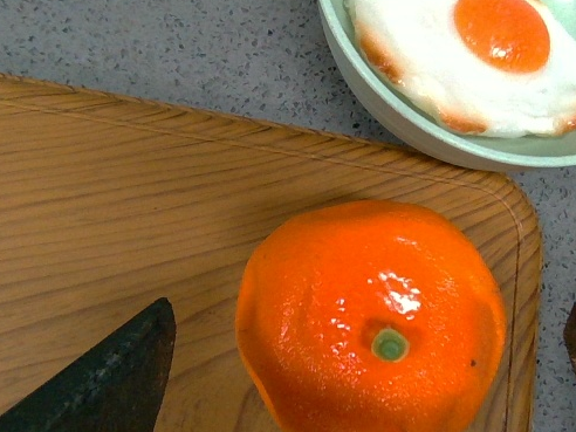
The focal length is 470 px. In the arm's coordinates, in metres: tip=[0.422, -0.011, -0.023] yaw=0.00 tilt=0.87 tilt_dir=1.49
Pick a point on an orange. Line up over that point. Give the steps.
Orange: pixel (372, 324)
Spot straight below the gripper: (360, 333)
Gap right in the image: about 0.003 m
Gap up in the image: about 0.001 m
Image right, in the arm's axes = (cos(yaw), sin(yaw)) = (cos(0.00), sin(0.00)) = (1.000, 0.000)
Image up, in the arm's axes = (-sin(yaw), cos(yaw)) = (0.000, 1.000)
Move = gap right * image right + gap up * image up = 0.003 * (1.000, 0.000) + 0.001 * (0.000, 1.000) = (0.003, 0.001) m
New position = tip + move = (0.422, -0.011) + (0.003, 0.001) = (0.425, -0.010) m
Length of the move = sqrt(0.003^2 + 0.001^2) = 0.003 m
Lined up before the move (within 0.02 m)? 0.003 < 0.02, so yes
